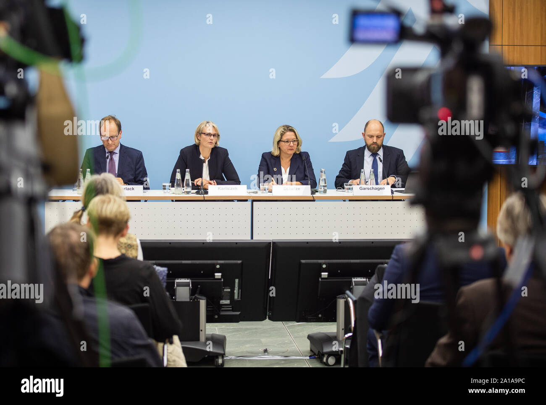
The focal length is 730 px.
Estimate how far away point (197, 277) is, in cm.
392.9
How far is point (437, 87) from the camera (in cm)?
257.7
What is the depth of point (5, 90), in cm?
251.1
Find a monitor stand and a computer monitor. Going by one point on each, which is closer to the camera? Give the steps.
Monitor stand: at (330, 339), depth ≈ 448.7 cm
Computer monitor: at (307, 274), depth ≈ 397.0 cm
Comparison: 397.0 < 448.7
Closer: computer monitor
